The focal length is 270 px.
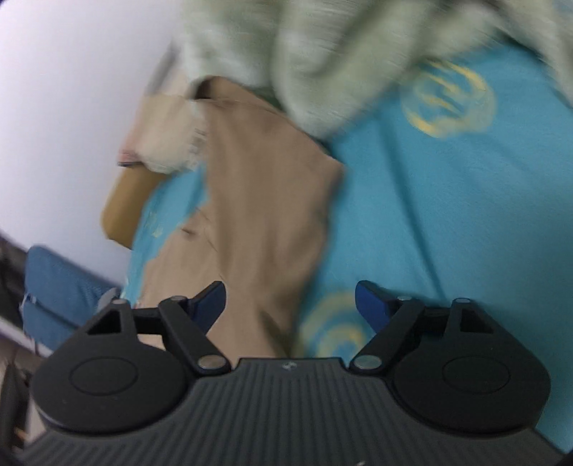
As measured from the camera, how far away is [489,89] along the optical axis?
11.5cm

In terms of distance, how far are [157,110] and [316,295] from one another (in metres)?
0.799

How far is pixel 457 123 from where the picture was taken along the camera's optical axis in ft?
0.419

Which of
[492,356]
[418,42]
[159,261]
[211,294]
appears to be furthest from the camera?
[159,261]

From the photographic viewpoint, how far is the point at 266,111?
0.225 m

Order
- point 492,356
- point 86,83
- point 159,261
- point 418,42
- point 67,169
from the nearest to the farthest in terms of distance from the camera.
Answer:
point 492,356 → point 418,42 → point 159,261 → point 86,83 → point 67,169

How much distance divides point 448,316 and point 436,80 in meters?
0.161

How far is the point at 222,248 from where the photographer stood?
231 mm

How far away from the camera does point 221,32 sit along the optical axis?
186 mm

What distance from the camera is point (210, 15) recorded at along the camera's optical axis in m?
0.177

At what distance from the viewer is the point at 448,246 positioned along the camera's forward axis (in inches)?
4.31

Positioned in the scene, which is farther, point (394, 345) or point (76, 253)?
point (76, 253)

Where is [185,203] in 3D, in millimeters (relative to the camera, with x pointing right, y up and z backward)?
(-208, 38, -492)

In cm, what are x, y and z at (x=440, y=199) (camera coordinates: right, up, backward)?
(7.7, 1.2, -12.2)

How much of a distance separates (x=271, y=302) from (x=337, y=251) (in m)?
0.055

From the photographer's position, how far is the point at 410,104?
16.2 cm

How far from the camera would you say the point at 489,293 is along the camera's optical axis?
0.085 meters

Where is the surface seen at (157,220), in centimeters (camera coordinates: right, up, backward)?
(-34.7, 0.6, -63.0)

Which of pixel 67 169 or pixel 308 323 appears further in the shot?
pixel 67 169

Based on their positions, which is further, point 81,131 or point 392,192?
point 81,131

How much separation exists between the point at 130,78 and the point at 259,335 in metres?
1.071

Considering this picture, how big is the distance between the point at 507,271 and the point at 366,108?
6.45 inches

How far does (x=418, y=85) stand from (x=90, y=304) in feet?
5.044
